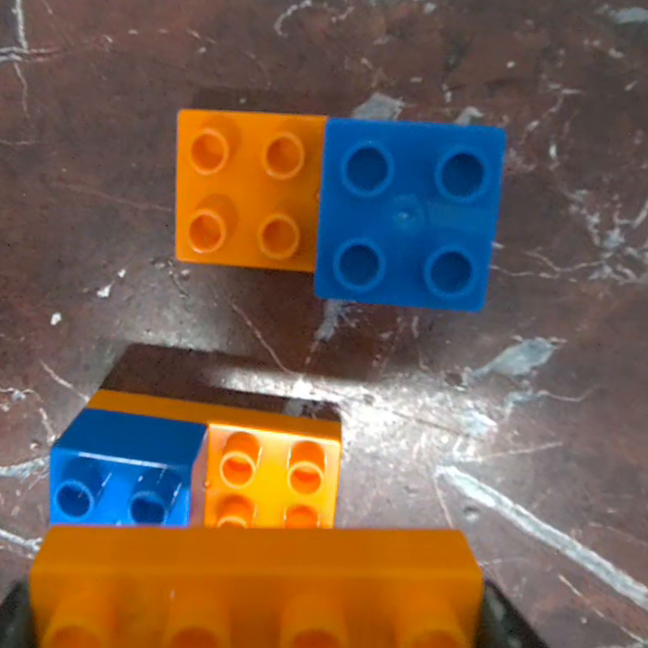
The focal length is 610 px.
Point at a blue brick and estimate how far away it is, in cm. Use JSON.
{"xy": [411, 176], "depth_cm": 10.9}
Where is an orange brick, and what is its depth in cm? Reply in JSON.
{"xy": [291, 647], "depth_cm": 8.4}
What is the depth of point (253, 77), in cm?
13.8
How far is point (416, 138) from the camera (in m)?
0.108
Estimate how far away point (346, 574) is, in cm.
8.6
